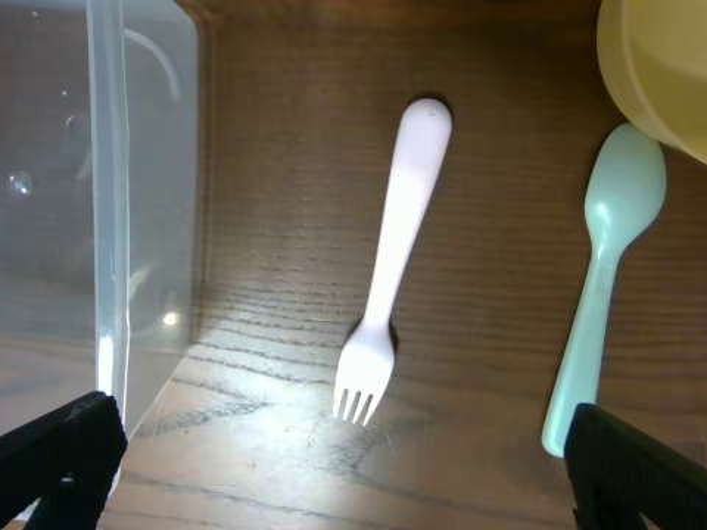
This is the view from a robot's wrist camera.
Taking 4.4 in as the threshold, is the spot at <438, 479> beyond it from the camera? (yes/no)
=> yes
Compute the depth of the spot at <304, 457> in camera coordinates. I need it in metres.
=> I'd say 0.249 m.
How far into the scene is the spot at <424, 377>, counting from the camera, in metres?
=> The spot at <424, 377> sits about 0.236 m away.
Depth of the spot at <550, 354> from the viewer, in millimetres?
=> Looks like 231 mm.
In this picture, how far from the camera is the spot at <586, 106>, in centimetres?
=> Maybe 20.6 cm.
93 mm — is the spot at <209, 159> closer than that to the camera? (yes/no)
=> no
